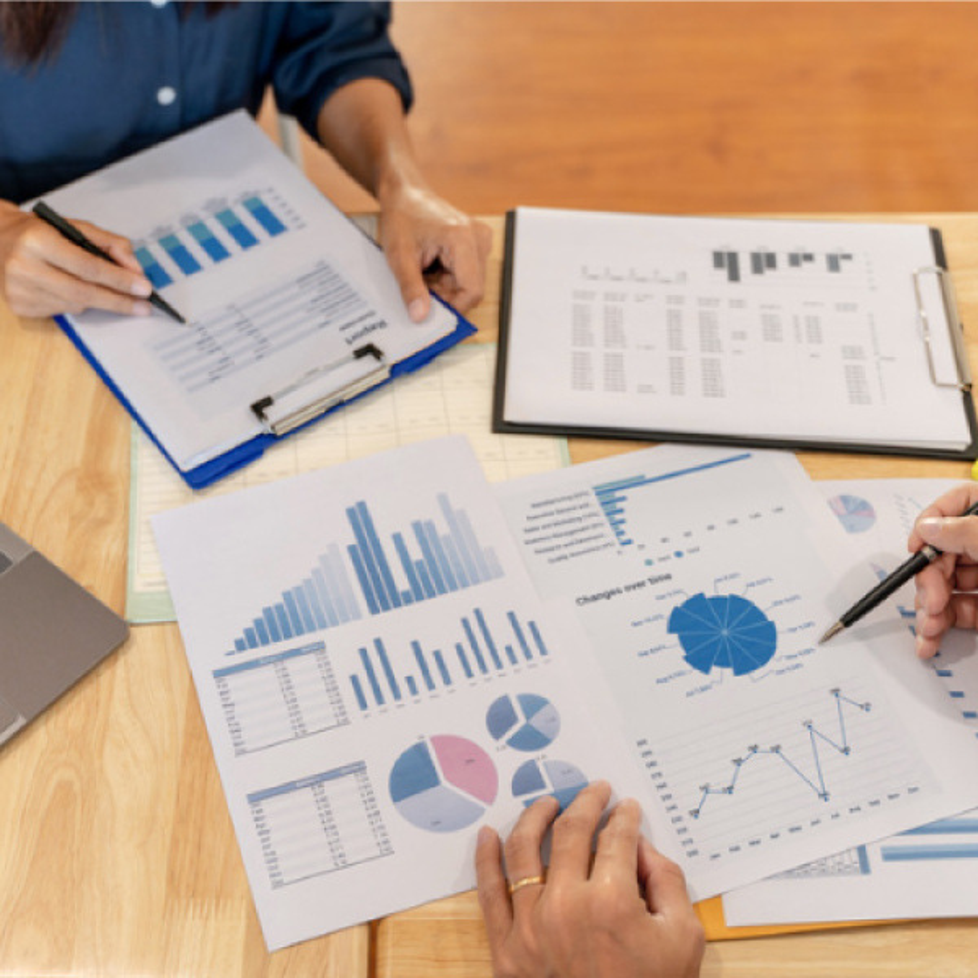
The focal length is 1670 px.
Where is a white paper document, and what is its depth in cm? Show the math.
Pixel: (378, 682)
Edges: (315, 471), (442, 892)
Size in pixels = √((442 - 315)² + (892 - 471)²) = 440 px
Actual size ≈ 27.9 cm
Distance from the camera = focal length · actual size / size in pixels = 1670 · 27.9 / 440 = 105.9 cm
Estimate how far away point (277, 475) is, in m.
1.16
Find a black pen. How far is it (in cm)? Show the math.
Pixel: (95, 250)
Edges: (35, 204), (186, 321)
Size in pixels = √((186 - 35)² + (321 - 204)²) = 191 px
Actual size ≈ 13.9 cm
Distance from the camera = focal length · actual size / size in pixels = 1670 · 13.9 / 191 = 121.5 cm
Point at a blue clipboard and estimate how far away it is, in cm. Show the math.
Pixel: (279, 431)
Edges: (139, 424), (475, 330)
Size in pixels = √((475 - 139)² + (424 - 330)²) = 349 px
Actual size ≈ 24.3 cm
Distance from the camera = focal length · actual size / size in pixels = 1670 · 24.3 / 349 = 116.3 cm
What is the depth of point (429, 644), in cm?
107.7
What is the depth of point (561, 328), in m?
1.24
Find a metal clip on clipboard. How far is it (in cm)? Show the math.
Pixel: (321, 390)
Edges: (261, 421), (385, 357)
Size in pixels = √((385 - 261)² + (421 - 357)²) = 140 px
Actual size ≈ 9.9 cm
Distance from the camera = focal length · actual size / size in pixels = 1670 · 9.9 / 140 = 118.1 cm
